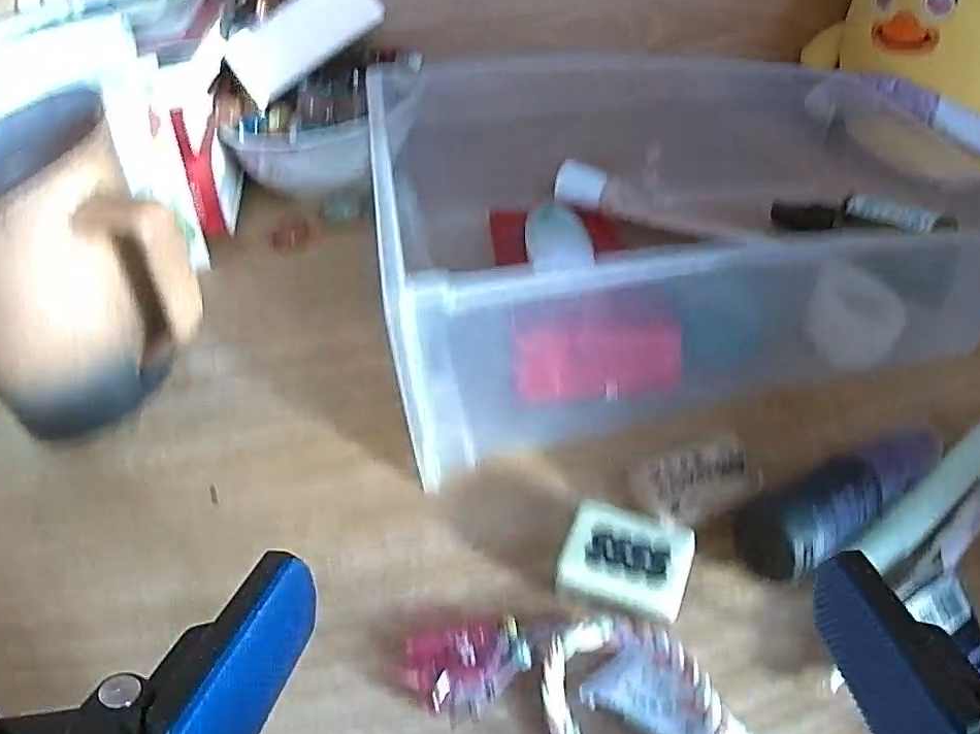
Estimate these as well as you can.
[request] Going from the top of the image toward the bottom, which do you get to later: the yellow chick plush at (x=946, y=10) or the eraser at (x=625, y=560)?
[reply] the eraser
[request] If we keep only the pixel columns to the left of the eraser's center, is the yellow chick plush's center kept?
[reply] no
[request] If a gripper meant to grasp the rightmost of the brown mug or the yellow chick plush in the image slipped onto the other one, which did it end up grasping?
[reply] the brown mug
[request] If the gripper were lined up over the eraser but meant to reach the brown mug, which way should it shift in the image, left or right?
[reply] left
[request] Under the convention that brightness falls off with distance from the lens in a depth image, which object shows up more brightly, the yellow chick plush or the eraser?
[reply] the eraser
[request] Would the lens need a shorter focus distance for the brown mug than for the yellow chick plush?
[reply] yes
